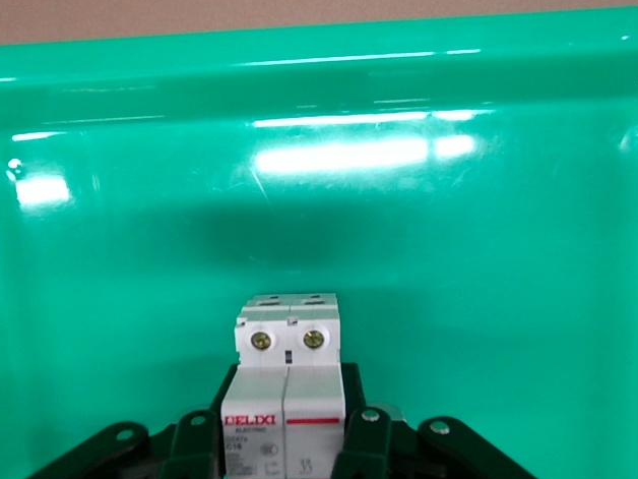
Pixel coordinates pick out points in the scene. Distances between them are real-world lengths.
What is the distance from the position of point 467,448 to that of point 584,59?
13.4cm

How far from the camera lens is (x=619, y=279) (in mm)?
170

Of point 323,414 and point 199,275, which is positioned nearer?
point 323,414

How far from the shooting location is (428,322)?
0.174 metres

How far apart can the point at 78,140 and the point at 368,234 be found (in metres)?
0.129

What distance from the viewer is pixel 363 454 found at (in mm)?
92

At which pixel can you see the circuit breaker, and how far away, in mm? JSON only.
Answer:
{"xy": [286, 388], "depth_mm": 121}

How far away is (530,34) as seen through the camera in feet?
0.433

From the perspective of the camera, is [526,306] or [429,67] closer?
[429,67]

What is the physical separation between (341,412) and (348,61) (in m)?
0.114

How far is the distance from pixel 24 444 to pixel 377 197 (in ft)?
0.657

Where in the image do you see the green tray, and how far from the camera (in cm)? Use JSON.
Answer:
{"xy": [318, 118], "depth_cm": 16.3}

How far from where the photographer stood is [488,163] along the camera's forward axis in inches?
6.48

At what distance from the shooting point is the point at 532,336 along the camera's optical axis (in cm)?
17.4

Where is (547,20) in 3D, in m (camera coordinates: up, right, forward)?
(0.073, 0.076, 0.130)

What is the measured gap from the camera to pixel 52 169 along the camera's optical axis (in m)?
0.168

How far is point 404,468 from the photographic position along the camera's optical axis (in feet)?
0.341

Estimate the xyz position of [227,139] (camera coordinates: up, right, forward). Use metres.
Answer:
(0.042, -0.039, 0.165)

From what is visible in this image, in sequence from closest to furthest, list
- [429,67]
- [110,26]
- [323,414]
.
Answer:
[323,414]
[429,67]
[110,26]
